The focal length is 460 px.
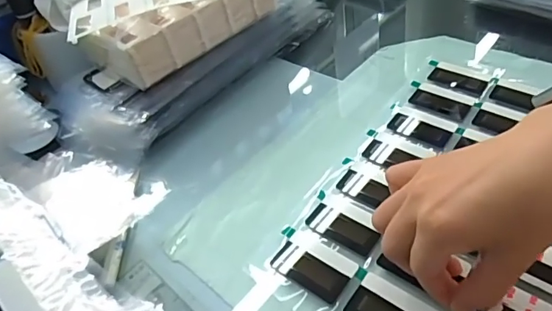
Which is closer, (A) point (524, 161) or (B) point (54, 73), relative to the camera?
(A) point (524, 161)

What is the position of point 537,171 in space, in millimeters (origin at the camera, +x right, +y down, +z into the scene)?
(133, 8, 230)

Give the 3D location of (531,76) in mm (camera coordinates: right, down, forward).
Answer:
(248, -76, 428)

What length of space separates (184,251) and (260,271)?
0.07 meters

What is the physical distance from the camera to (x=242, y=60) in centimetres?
48.8

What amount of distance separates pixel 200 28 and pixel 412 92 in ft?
0.70

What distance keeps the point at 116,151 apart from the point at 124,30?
10.9 cm

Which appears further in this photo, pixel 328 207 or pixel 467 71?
pixel 467 71

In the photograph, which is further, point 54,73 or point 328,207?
point 54,73

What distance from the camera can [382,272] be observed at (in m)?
0.32

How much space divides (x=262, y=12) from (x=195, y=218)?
23.3cm

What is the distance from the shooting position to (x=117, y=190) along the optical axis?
0.38m

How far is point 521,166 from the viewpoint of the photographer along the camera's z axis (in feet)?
0.77

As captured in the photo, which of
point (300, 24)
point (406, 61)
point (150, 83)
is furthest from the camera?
point (300, 24)

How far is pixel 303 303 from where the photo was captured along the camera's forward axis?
0.31 meters

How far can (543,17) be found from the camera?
48.2 centimetres

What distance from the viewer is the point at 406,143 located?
1.278 feet

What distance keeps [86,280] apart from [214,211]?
0.10 metres

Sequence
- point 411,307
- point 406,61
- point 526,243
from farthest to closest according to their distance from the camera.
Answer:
1. point 406,61
2. point 411,307
3. point 526,243

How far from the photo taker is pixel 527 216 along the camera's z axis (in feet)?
0.75

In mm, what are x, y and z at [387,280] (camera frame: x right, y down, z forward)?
(74, 82, 311)

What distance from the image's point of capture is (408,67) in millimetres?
466

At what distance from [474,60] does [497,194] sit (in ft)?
0.91
